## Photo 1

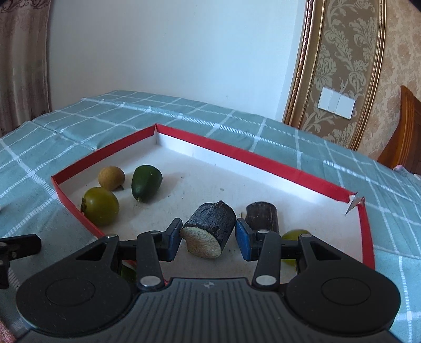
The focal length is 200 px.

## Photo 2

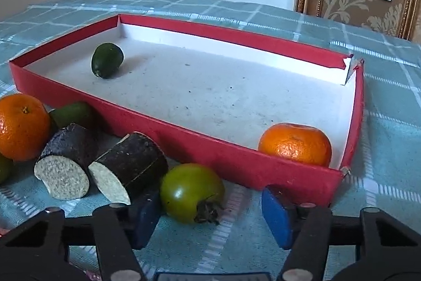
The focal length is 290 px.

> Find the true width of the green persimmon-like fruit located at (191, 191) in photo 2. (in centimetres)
3.3 cm
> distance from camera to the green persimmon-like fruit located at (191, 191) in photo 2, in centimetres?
14.2 cm
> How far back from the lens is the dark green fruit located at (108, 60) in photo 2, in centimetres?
27.5 cm
